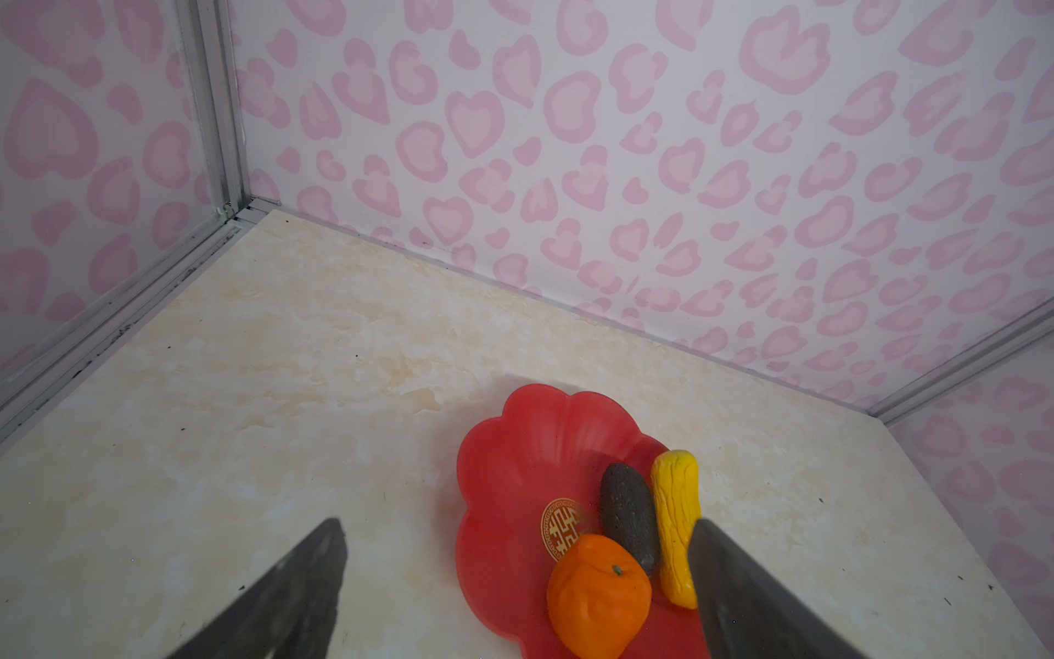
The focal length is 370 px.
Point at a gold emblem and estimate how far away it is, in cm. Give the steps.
Location: (565, 525)
Edges: (543, 541), (580, 506)
Size in pixels = sqrt((580 - 543)^2 + (541 - 506)^2) = 51 px
Real size: about 5.1 cm
Depth = focal length * real size / size in pixels = 370 * 5.1 / 51 = 37.0 cm
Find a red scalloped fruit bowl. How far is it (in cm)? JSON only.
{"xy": [536, 456], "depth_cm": 38.6}
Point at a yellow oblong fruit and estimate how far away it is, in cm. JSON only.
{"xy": [675, 468], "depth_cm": 34.6}
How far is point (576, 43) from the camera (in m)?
0.405
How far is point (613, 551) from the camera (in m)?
0.289
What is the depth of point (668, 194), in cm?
50.2
